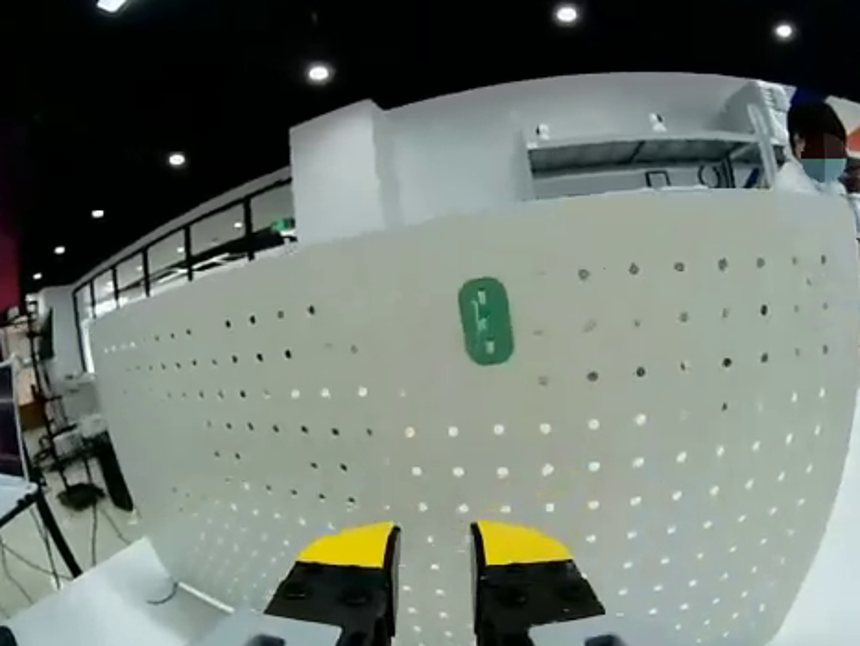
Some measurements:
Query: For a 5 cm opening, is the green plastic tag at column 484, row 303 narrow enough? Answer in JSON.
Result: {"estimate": true}
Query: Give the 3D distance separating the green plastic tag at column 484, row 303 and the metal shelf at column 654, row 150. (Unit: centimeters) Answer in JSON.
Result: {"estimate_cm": 236.2}
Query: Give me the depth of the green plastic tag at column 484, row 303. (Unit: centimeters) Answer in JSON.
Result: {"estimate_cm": 19.5}
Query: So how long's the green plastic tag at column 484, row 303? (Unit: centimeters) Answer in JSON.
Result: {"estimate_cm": 4.3}
